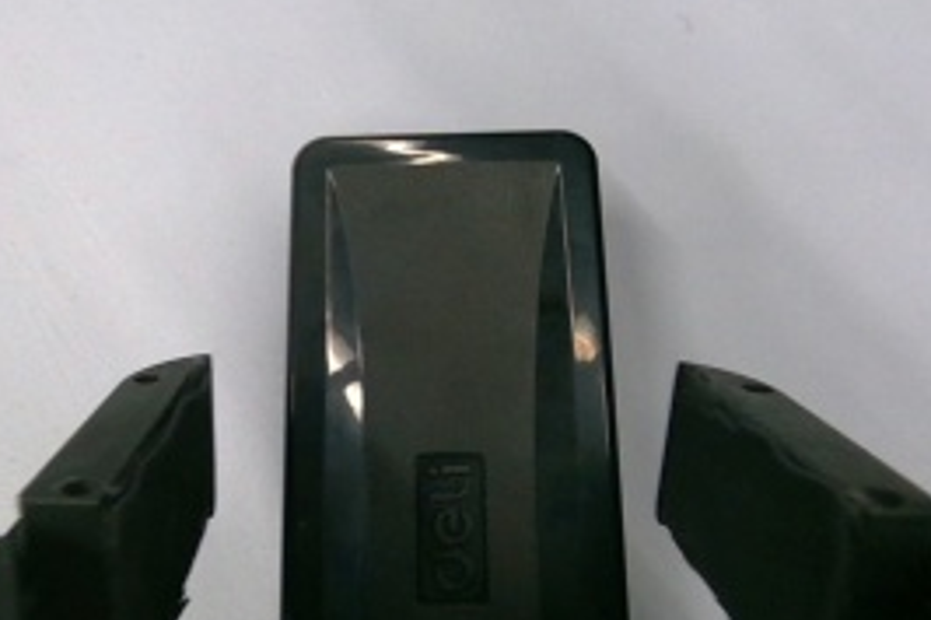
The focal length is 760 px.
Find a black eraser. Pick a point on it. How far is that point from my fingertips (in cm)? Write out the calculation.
Where the fingertips would meet: at (422, 397), depth ≈ 11.2 cm
Black eraser: at (446, 460), depth ≈ 11.3 cm
Ahead = object depth - fingertip depth = 11.3 - 11.2 = 0.1 cm
Right of the fingertips ≈ 0.4 cm
Down from the fingertips ≈ 0.9 cm
Straight-line distance = √(ahead² + right² + down²) = √(0.1² + 0.4² + 0.9²) = 1.0 cm
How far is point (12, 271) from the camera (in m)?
0.150
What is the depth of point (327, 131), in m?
0.152
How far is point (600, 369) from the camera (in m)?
0.114
